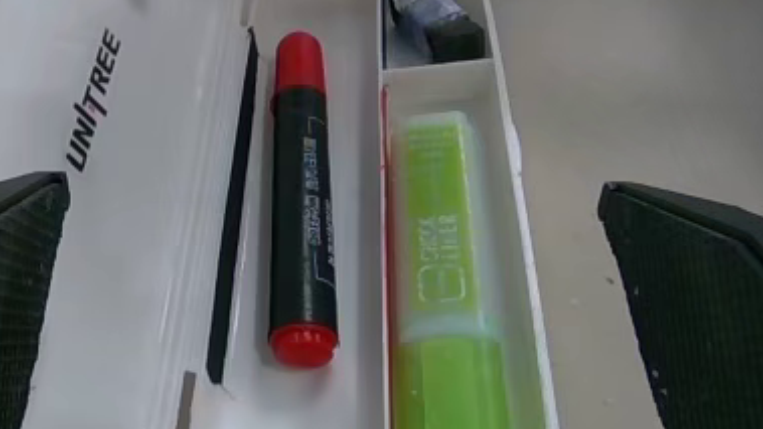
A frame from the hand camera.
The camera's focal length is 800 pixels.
The red marker lies at a distance from the lime-green highlighter of about two inches.
From the lens, the red marker is about ten inches away.
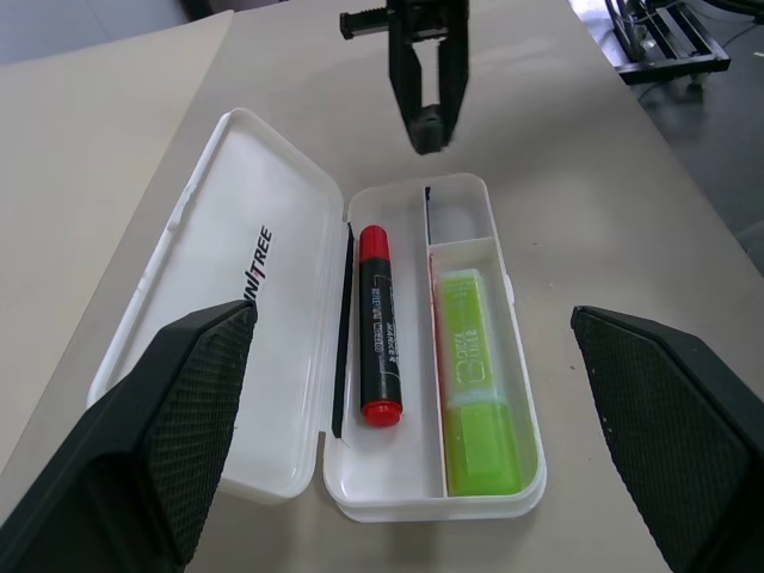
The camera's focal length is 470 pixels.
The chunky lime-green plastic highlighter lies at a distance from the slim black-barrelled red marker of about two inches.
From the lens, the slim black-barrelled red marker is about nine inches away.
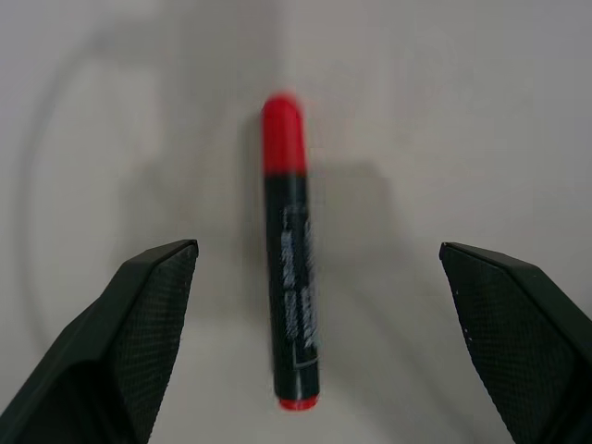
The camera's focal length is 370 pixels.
From the lens, the red marker is about six inches away.
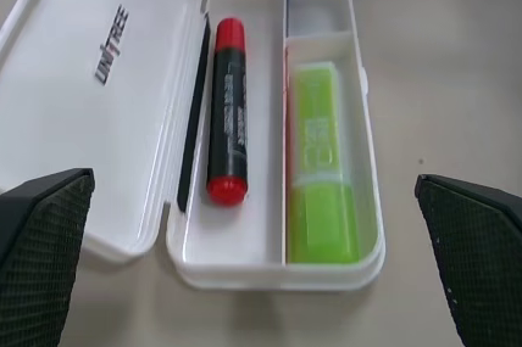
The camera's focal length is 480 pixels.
From the lens, the red marker is about ten inches away.
